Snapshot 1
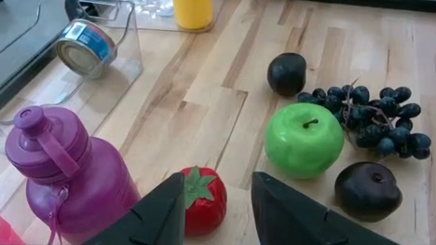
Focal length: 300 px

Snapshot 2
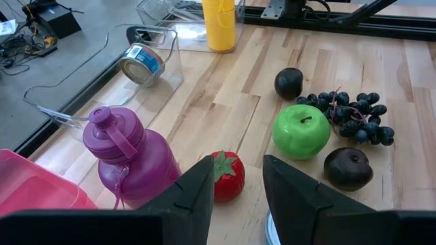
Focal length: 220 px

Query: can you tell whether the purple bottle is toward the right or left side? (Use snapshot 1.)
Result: Left
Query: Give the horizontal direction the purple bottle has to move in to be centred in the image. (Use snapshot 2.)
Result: Right
